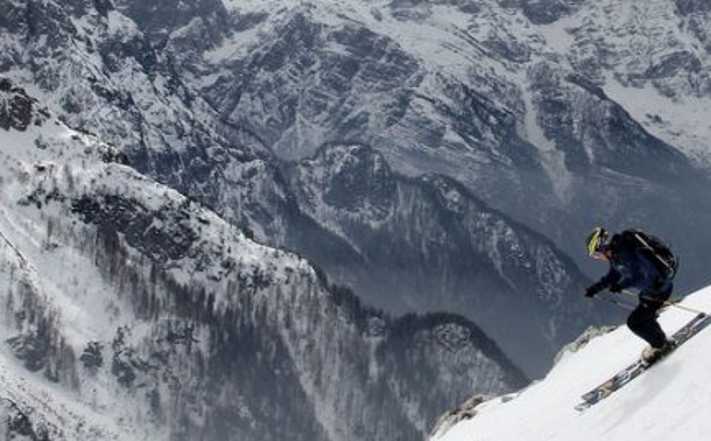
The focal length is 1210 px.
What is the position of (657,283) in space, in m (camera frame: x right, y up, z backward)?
(7.77, -1.63, -30.88)

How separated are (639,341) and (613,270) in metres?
7.52

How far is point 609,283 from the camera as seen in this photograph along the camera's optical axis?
31.5 metres

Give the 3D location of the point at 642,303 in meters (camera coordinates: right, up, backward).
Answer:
(7.37, -2.13, -30.80)

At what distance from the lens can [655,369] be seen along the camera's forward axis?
3055 cm

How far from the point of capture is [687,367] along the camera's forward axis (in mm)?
29033

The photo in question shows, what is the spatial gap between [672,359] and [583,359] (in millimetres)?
12049

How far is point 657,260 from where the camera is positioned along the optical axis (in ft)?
102

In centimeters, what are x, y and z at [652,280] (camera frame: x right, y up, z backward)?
(762, -154, -3079)

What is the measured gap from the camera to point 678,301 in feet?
114

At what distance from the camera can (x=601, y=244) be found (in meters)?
31.7

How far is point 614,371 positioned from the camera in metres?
35.0

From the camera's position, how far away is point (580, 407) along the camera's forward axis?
3244 centimetres

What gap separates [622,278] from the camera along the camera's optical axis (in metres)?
31.4
